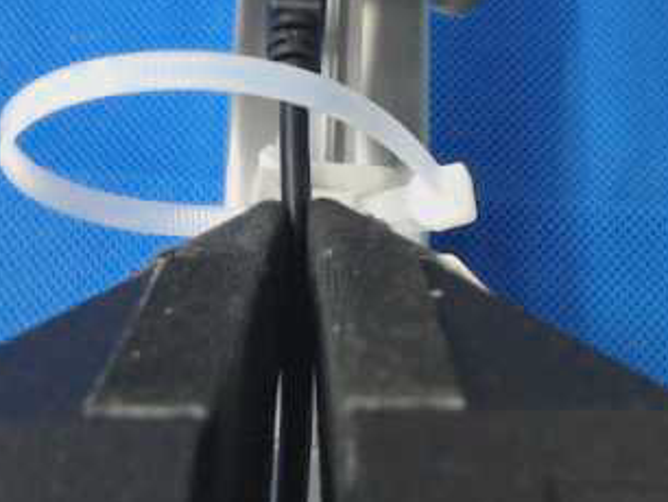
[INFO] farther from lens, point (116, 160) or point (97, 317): Point (116, 160).
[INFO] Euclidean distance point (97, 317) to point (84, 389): 1.9 cm.
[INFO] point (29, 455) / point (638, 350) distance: 15.7 cm.
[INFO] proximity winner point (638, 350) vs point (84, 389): Point (84, 389).
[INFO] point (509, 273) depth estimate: 22.7 cm.
